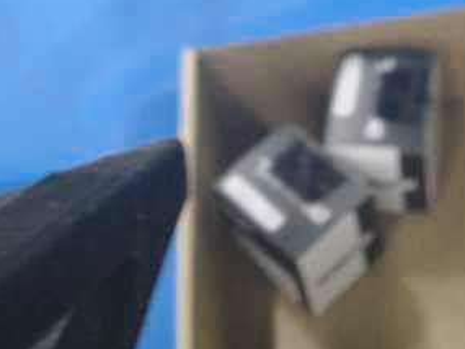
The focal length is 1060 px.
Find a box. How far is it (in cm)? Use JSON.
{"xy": [299, 209], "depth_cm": 46.3}
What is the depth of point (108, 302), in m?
0.131
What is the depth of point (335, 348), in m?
0.481
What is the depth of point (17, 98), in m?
0.589
